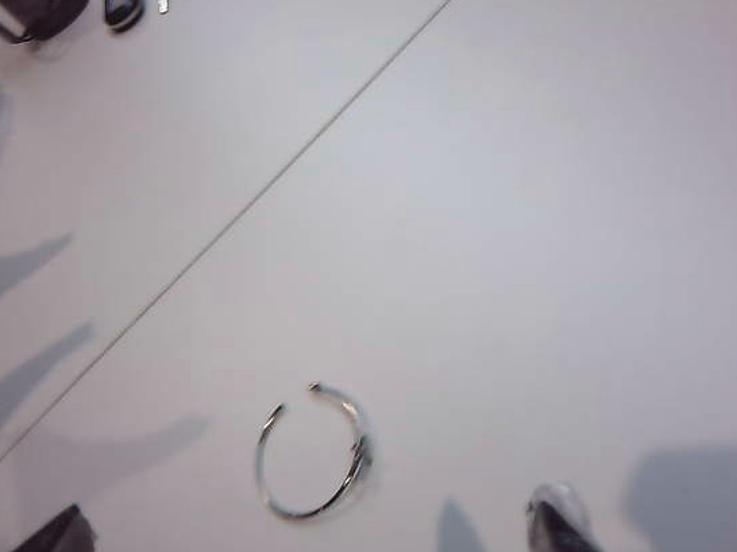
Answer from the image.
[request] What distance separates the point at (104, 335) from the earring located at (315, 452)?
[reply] 16.5 cm.
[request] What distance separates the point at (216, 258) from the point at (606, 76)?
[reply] 22.7 cm.
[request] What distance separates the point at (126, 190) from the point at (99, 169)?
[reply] 4.5 cm.
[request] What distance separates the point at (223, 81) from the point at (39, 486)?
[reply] 28.1 cm.
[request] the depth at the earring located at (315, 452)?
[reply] 26.6 cm.
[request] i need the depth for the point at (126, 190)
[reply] 42.0 cm.
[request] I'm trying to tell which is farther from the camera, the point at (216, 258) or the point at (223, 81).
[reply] The point at (223, 81).
